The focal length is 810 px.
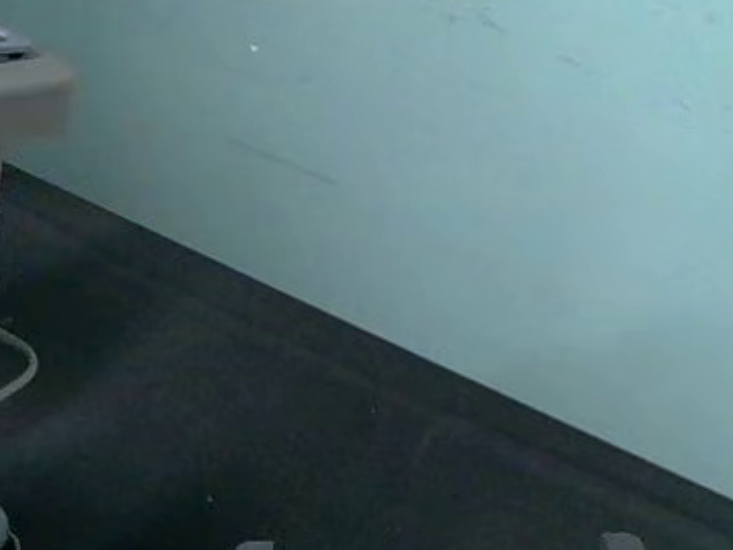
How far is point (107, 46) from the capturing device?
76.0 centimetres

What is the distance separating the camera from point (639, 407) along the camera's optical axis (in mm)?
719

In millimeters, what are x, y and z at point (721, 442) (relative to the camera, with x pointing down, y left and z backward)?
(148, -314, -707)

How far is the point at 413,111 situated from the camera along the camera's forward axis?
68.7 cm

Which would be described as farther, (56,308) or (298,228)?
(298,228)

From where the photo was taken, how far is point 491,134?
674 mm

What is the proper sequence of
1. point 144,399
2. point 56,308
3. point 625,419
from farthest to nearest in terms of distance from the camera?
1. point 625,419
2. point 56,308
3. point 144,399

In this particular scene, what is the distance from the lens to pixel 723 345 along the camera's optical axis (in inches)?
26.57

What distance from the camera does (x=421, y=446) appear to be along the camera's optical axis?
1.188 feet

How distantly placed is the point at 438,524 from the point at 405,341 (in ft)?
1.46

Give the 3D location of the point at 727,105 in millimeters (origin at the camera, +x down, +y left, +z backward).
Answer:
(-129, -275, -606)

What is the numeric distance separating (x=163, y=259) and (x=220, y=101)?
0.34m

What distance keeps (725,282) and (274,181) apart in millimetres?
404

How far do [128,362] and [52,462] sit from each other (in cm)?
6.7

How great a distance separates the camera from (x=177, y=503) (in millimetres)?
296

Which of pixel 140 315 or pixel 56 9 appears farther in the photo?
pixel 56 9

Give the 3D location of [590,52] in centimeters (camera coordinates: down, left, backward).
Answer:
(-17.4, -17.5, -62.5)

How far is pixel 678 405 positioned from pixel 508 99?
308 mm

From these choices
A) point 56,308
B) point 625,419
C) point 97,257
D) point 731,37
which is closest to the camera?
point 56,308

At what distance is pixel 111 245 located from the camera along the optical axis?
1.437 ft

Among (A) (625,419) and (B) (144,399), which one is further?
(A) (625,419)

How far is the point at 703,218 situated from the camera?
25.28 inches

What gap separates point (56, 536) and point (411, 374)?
0.626 ft
